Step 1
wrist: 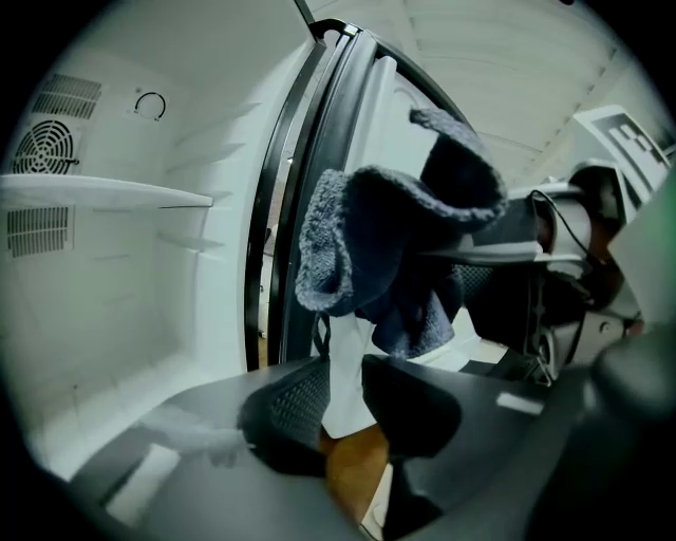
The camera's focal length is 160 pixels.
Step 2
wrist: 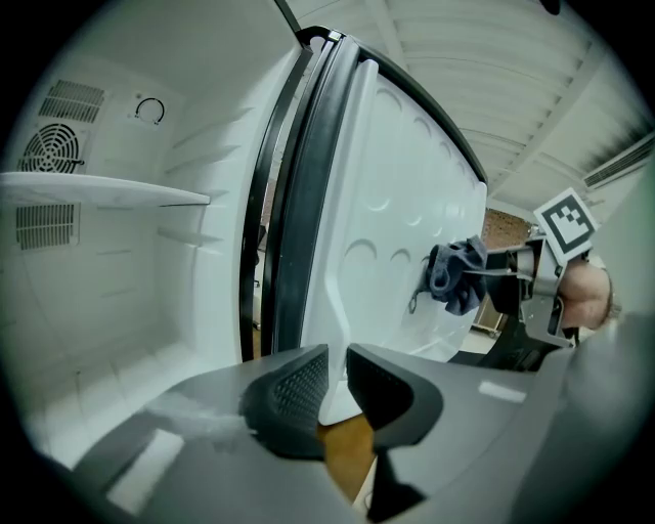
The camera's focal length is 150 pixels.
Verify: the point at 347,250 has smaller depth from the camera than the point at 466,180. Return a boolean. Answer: True
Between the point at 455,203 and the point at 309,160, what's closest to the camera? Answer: The nearer one is the point at 309,160.
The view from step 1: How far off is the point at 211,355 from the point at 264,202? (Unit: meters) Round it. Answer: Approximately 0.17 meters.
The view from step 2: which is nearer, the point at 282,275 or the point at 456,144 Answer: I'd say the point at 282,275.
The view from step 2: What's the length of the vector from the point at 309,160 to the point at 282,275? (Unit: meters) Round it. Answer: Approximately 0.09 meters.
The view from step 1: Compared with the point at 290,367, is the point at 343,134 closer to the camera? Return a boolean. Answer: False
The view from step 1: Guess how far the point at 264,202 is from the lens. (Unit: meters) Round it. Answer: 0.11 meters.
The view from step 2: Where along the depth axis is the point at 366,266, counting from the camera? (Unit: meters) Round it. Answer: The point at 366,266 sits about 0.16 meters away.
